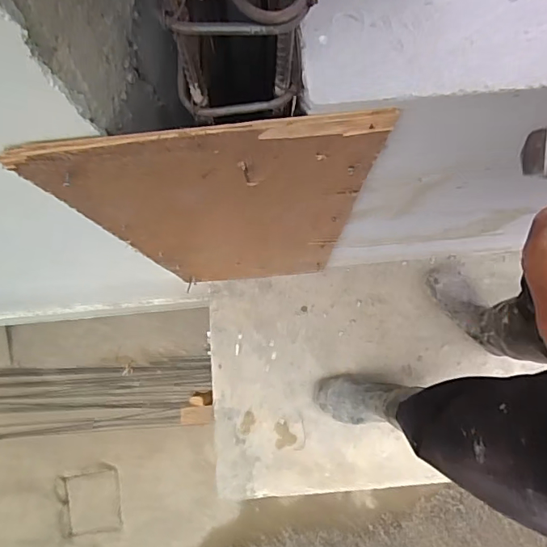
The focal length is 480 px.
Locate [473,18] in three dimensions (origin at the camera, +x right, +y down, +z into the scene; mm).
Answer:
(156, -199, 364)

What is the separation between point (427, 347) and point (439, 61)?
2.974 ft

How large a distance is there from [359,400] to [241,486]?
326mm

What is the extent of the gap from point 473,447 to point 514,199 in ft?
1.146

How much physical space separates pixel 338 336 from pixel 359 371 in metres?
0.093

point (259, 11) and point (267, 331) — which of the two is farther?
point (267, 331)

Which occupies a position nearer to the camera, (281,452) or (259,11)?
(259,11)

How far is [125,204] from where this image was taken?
1.761 feet

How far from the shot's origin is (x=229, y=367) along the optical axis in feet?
3.827

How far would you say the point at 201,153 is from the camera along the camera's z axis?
413 millimetres

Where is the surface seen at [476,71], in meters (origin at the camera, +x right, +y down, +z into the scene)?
(0.154, -0.154, 0.358)

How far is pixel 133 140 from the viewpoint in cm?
37.8

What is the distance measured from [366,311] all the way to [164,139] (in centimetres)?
89.9

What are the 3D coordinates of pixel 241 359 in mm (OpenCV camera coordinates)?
(-75, 201, 1165)

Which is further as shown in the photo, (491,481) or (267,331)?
(267,331)

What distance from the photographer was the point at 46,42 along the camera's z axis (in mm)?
295

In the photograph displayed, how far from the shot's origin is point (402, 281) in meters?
1.242

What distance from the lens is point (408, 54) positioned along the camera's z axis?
36.1 centimetres

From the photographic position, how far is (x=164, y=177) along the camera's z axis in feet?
1.523

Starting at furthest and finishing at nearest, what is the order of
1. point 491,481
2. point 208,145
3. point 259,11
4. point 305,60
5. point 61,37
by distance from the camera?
1. point 491,481
2. point 208,145
3. point 305,60
4. point 61,37
5. point 259,11

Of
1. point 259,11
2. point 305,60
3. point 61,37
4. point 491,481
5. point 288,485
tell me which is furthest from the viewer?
point 288,485

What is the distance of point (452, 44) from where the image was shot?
1.187 ft

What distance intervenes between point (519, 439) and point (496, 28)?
415 mm
